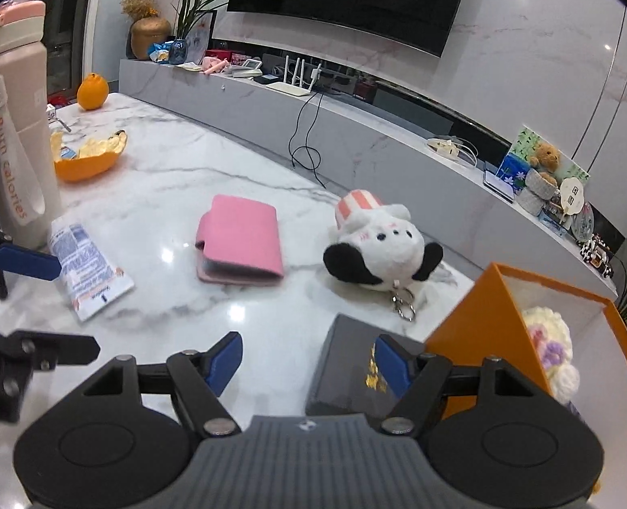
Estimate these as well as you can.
* **long media shelf (x, y):** (355, 128)
* **whole orange (x, y):** (93, 92)
* **estimated depth of the point at (533, 96):** 35 inches.
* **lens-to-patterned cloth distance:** No patterned cloth in this image.
* **the point at (400, 266) to the open orange box located at (477, 338) straight line:** 4 inches.
* **the cream knitted toy distance from viewpoint:** 6 inches.
